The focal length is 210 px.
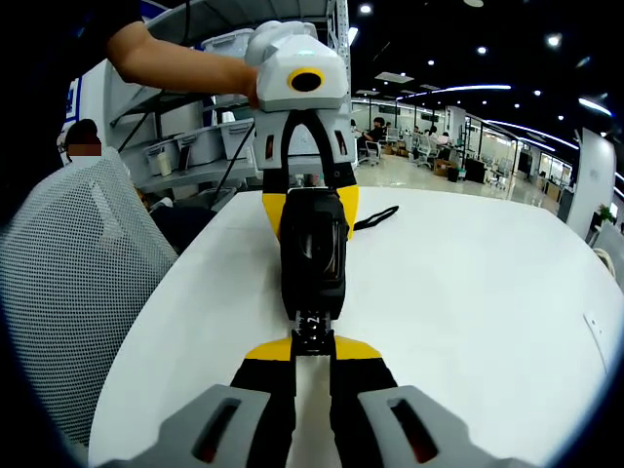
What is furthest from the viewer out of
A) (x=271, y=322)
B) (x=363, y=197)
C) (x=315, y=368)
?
(x=363, y=197)

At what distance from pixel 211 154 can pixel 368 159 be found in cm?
363.5

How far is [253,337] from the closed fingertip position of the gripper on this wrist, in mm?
54

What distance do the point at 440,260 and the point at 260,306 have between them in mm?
201

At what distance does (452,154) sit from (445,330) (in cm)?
501.0

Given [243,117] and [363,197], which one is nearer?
[363,197]

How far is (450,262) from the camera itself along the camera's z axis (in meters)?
0.21

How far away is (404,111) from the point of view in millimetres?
4801

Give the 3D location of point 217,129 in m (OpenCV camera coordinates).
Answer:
(-0.591, -0.682, 1.018)

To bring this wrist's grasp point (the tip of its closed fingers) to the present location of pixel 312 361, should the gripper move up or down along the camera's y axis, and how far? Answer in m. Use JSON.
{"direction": "down", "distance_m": 0.019}

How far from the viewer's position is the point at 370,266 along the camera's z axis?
8.19 inches

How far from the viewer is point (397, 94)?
15.039 feet

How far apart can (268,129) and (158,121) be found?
1.78 meters

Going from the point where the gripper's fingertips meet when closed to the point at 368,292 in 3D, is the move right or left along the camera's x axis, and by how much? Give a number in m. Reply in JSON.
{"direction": "right", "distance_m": 0.043}

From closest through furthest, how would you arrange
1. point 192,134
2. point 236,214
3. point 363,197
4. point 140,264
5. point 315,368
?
point 315,368 < point 140,264 < point 236,214 < point 363,197 < point 192,134

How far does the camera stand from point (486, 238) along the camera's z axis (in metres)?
0.25

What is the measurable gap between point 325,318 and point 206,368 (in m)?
0.10

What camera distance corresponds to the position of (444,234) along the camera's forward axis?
0.858 ft

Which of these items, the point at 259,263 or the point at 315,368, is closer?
the point at 315,368

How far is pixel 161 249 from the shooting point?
0.22 meters

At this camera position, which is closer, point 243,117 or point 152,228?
point 152,228

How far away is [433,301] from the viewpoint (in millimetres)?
160

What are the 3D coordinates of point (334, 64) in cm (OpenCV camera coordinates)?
(1.3, -11.8, 10.0)

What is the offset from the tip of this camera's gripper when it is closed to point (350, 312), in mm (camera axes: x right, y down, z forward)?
(25, -4, 34)

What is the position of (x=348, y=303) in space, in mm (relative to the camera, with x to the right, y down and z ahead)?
(28, 52, 168)

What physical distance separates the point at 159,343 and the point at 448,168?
475.1 centimetres

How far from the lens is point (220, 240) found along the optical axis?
10.25 inches
